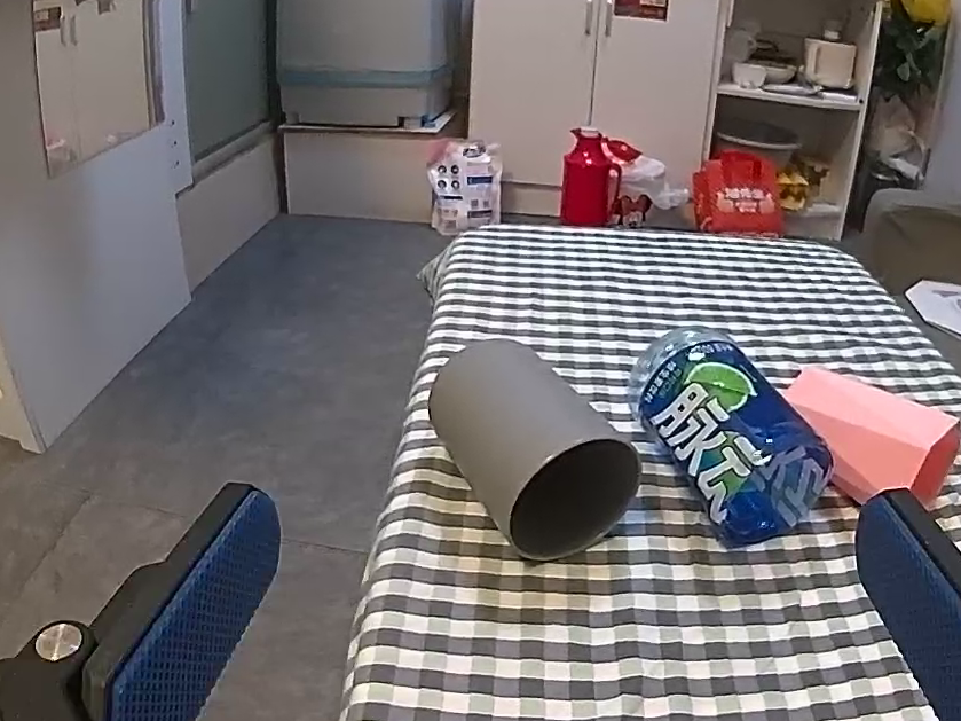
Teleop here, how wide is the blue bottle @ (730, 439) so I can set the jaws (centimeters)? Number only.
6.1
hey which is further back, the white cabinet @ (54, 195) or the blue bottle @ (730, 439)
white cabinet
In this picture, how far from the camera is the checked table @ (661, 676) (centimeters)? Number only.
26.0
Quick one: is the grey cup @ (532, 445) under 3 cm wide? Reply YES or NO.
NO.
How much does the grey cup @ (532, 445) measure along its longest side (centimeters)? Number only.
11.7
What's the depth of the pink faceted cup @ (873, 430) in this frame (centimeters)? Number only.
33.7
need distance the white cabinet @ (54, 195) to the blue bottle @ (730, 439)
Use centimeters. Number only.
121.3
